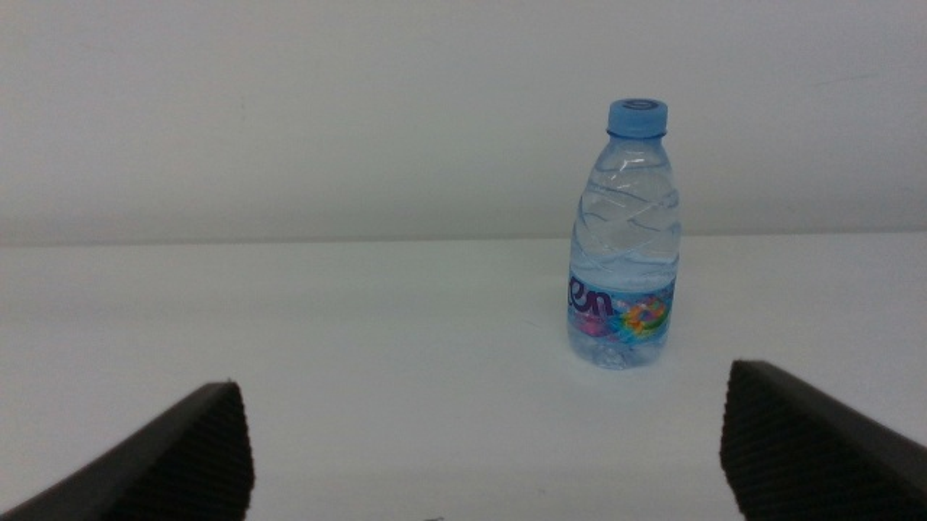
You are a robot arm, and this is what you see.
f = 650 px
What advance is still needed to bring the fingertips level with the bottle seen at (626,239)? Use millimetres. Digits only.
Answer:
257
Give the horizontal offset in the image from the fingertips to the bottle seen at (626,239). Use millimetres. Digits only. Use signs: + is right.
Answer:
87
